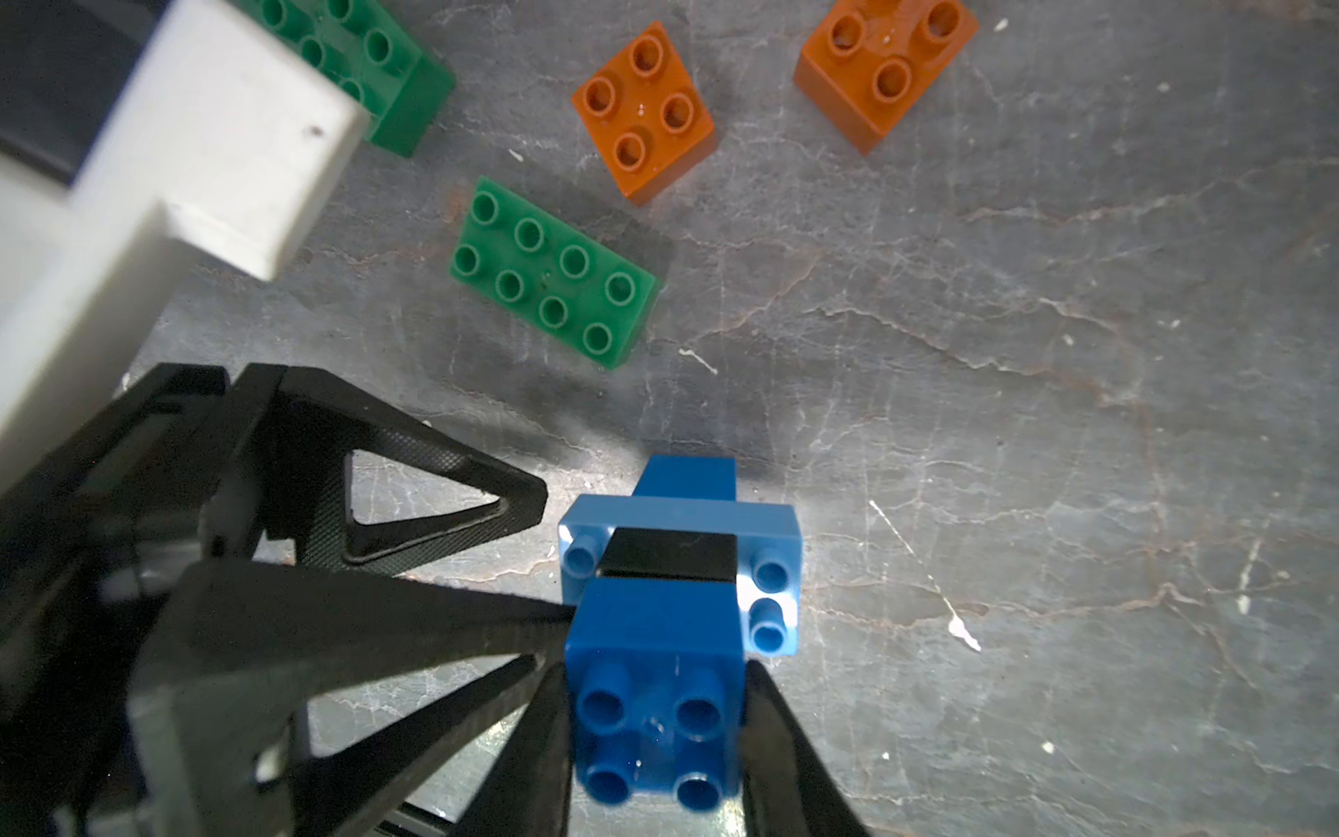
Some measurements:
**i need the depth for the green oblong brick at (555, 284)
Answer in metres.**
Its depth is about 0.15 m.

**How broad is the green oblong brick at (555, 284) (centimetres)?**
Close to 3 cm.

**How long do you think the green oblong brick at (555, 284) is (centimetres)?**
6 cm or so.

